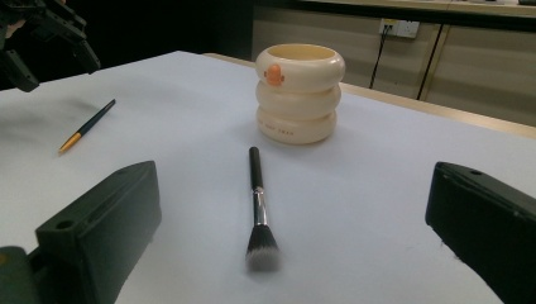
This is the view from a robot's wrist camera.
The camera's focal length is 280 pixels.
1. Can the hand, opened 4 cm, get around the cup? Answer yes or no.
No
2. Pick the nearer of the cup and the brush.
The brush
